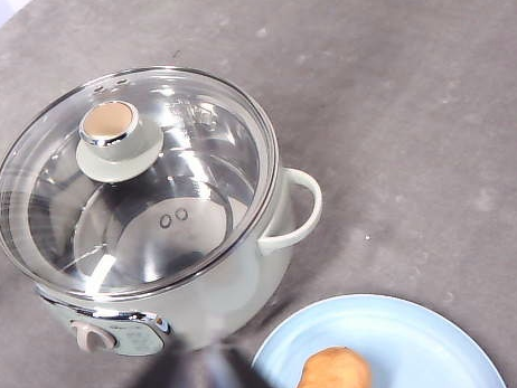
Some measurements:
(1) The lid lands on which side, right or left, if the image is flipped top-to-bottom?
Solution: left
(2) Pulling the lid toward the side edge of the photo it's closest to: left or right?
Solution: left
